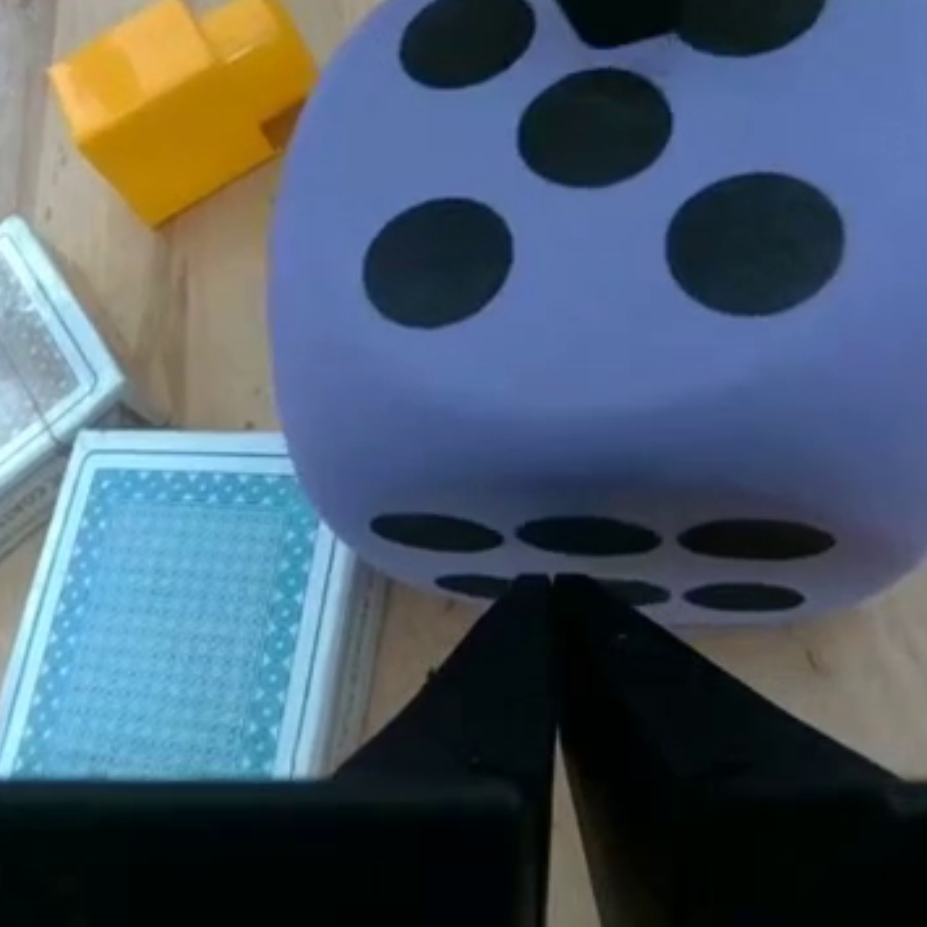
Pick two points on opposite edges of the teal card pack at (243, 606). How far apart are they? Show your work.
Physical size ≈ 6.7 cm
Edge pixels: (27, 603), (377, 609)
Apparent size = √((377 − 27)² + (609 − 603)²) = 350 px
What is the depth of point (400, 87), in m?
0.099
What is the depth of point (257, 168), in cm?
21.5
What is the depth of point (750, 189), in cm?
8.1
